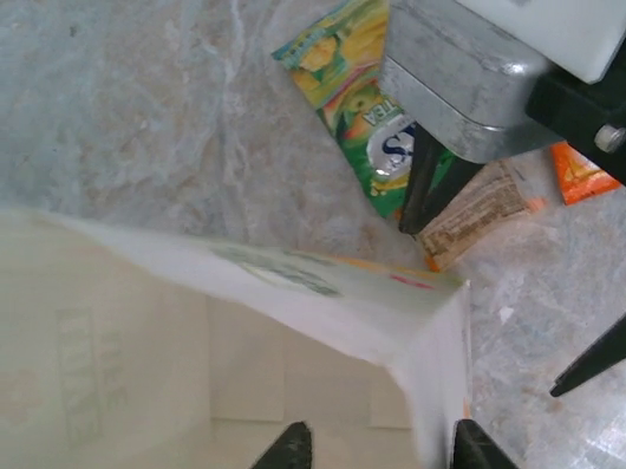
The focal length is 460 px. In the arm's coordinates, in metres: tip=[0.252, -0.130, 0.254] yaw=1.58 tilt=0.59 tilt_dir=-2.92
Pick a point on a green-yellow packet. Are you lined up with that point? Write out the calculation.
Green-yellow packet: at (356, 93)
Where the gripper would land: (429, 361)
Offset right in the image: about -0.046 m
Offset up in the image: about 0.192 m
Image right, in the arm's axes = (cos(yaw), sin(yaw)) = (cos(1.58), sin(1.58)) = (-0.009, 1.000)
Image up, in the arm's axes = (-sin(yaw), cos(yaw)) = (-1.000, -0.009)
Move = offset right * image right + offset up * image up = -0.046 * (-0.009, 1.000) + 0.192 * (-1.000, -0.009) = (-0.192, -0.048) m
Goal = tip + move = (0.252, -0.130) + (-0.192, -0.048) = (0.060, -0.178) m
Length of the move = sqrt((-0.192)^2 + (-0.048)^2) = 0.198 m
Lined up (within 0.02 m)? 0.198 >= 0.02, so no
